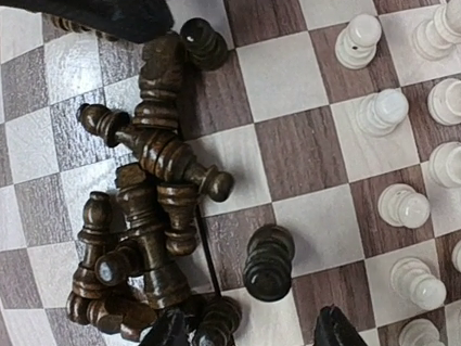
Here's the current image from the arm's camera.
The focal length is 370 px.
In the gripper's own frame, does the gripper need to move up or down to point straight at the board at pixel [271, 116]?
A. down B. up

B

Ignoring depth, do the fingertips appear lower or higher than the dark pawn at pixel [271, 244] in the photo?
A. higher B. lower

B

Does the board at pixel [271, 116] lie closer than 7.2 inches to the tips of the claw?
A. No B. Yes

B

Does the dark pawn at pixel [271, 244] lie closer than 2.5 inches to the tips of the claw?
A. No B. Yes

B

